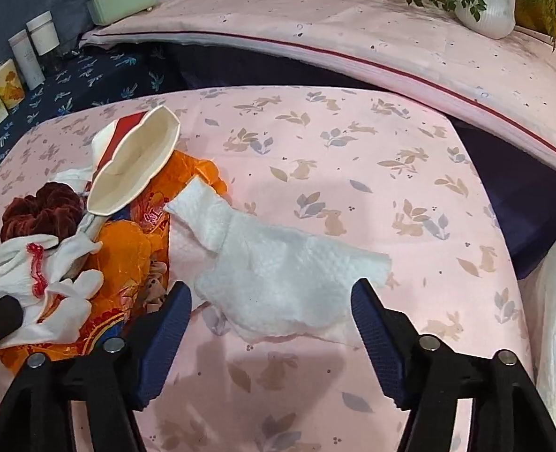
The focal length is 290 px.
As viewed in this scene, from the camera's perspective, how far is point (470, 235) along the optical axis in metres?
0.186

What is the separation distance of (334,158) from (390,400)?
19.1cm

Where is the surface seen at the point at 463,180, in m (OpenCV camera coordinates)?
(0.167, -0.039, 0.221)

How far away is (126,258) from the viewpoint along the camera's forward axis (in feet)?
0.487

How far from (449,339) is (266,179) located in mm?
179

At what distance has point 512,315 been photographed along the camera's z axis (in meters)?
0.145

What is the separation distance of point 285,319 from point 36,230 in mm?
167

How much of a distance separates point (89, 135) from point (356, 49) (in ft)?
1.164

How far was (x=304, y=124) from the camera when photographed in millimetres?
271

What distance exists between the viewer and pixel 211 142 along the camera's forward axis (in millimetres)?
263

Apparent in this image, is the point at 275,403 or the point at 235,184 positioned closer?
the point at 275,403

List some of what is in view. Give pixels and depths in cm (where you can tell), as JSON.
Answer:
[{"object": "paper towel", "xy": [285, 269]}, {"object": "potted plant", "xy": [486, 6]}, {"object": "glove", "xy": [36, 288], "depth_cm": 11.6}]

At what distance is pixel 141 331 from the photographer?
0.264ft

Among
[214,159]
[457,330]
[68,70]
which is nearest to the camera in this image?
[457,330]

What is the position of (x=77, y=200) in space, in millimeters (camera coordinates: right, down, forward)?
(-151, -18, 181)

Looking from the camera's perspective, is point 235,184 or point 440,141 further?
point 440,141

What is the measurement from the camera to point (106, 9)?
50.4 centimetres

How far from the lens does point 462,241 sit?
0.604ft
